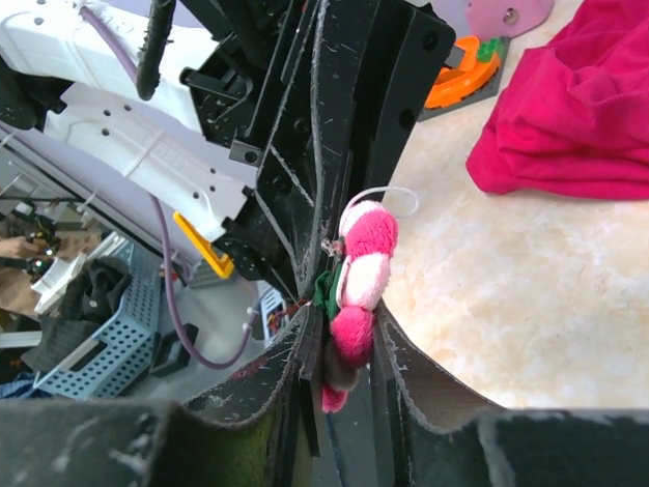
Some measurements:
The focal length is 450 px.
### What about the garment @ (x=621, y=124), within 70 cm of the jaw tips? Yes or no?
Yes

